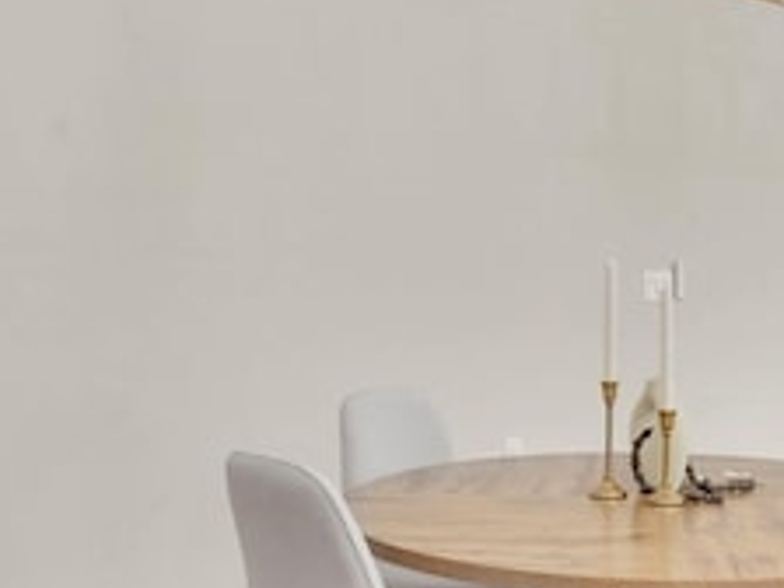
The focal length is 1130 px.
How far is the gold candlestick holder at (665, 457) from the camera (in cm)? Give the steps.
Opposite edges: (667, 407), (667, 507)
True size ≈ 18.5 cm
Apparent size = 507 − 407 = 100 px
Depth = focal length × true size ÷ apparent size = 1130 × 18.5 ÷ 100 = 209.1 cm
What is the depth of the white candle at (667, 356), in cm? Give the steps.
Opposite edges: (669, 282), (667, 412)
True size ≈ 23.7 cm
Apparent size = √((669 − 667)² + (412 − 282)²) = 130 px
Depth = focal length × true size ÷ apparent size = 1130 × 23.7 ÷ 130 = 206.0 cm
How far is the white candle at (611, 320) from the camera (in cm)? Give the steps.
Opposite edges: (610, 260), (610, 381)
True size ≈ 23.3 cm
Apparent size = 381 − 260 = 121 px
Depth = focal length × true size ÷ apparent size = 1130 × 23.3 ÷ 121 = 217.6 cm
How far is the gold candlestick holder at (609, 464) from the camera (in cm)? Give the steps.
Opposite edges: (617, 379), (607, 501)
True size ≈ 23.1 cm
Apparent size = √((617 − 607)² + (501 − 379)²) = 122 px
Depth = focal length × true size ÷ apparent size = 1130 × 23.1 ÷ 122 = 214.0 cm
